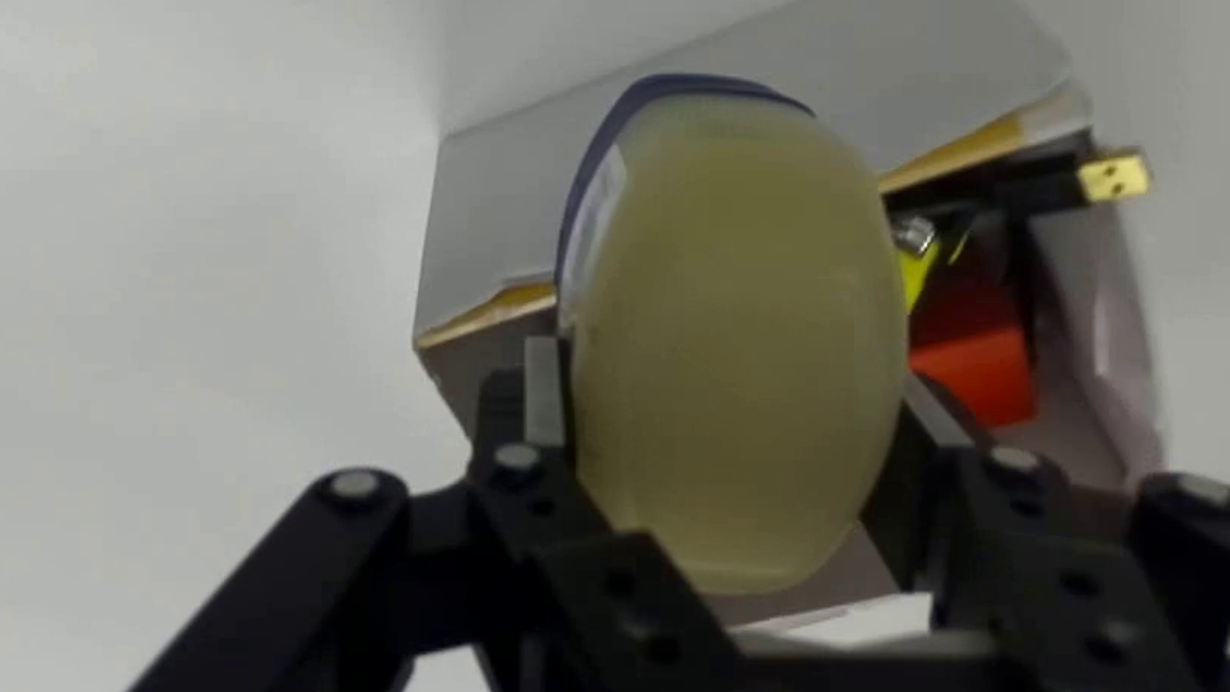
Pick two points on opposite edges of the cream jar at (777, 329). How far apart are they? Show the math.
Real span ≈ 4.6 cm
Edges: (569, 359), (907, 312)
Apparent span = √((907 − 569)² + (359 − 312)²) = 341 px
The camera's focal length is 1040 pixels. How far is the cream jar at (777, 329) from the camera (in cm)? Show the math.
Depth = focal length × real span / apparent span = 1040 × 4.6 / 341 = 14.0 cm
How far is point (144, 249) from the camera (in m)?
0.39
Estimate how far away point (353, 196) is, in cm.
37.1
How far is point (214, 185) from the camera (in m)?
0.37
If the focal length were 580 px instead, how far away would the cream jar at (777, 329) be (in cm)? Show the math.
Depth = focal length × real span / apparent span = 580 × 4.6 / 341 = 7.8 cm
